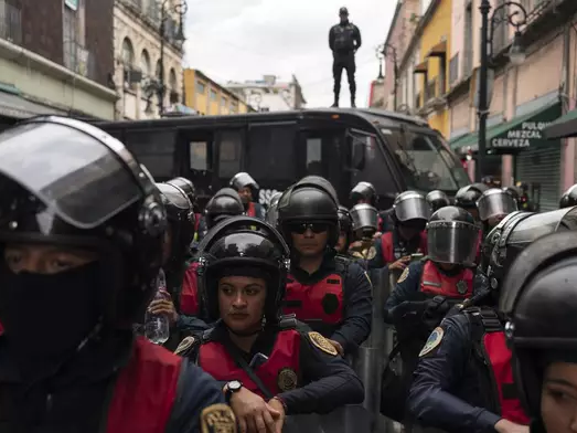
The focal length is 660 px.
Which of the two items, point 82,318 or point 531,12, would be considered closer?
point 82,318

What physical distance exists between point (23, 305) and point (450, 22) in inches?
1168

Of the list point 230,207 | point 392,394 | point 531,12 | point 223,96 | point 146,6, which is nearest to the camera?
point 392,394

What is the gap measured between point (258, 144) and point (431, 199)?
4.43m

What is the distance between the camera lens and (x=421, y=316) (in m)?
3.52

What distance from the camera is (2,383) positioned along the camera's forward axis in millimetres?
1501

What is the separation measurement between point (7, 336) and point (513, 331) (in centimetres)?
118

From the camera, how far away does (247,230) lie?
3.03 m

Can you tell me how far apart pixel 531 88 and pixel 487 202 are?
1254 cm

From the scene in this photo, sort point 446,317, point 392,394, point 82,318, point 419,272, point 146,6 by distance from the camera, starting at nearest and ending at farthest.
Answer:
point 82,318
point 446,317
point 392,394
point 419,272
point 146,6

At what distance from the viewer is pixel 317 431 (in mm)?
2566

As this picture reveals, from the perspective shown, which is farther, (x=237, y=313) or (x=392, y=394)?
(x=392, y=394)

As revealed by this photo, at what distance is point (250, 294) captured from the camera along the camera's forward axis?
2.83 metres

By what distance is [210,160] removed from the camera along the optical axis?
1312 centimetres

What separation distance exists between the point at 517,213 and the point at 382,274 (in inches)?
96.6

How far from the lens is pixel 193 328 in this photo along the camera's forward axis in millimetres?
3484

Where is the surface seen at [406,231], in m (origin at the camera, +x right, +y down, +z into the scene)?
(1.24, 0.16, 6.85)

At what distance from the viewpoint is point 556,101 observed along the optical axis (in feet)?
49.2

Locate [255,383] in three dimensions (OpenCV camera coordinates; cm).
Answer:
(-14, 69, 270)

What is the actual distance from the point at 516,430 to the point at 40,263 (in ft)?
5.24

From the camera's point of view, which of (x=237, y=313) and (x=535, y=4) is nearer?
(x=237, y=313)

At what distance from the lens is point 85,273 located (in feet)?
4.96

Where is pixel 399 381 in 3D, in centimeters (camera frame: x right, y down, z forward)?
(58, 85, 337)
